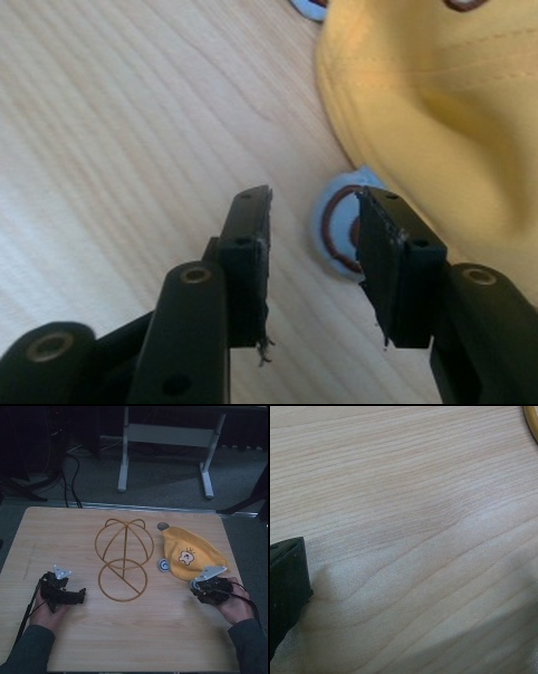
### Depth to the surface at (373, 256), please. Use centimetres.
9.1

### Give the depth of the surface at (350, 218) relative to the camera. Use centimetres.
14.6

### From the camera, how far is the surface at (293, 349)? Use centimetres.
13.9

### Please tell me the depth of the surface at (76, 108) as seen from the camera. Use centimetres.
14.5

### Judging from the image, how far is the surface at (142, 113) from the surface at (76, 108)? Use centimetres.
2.4

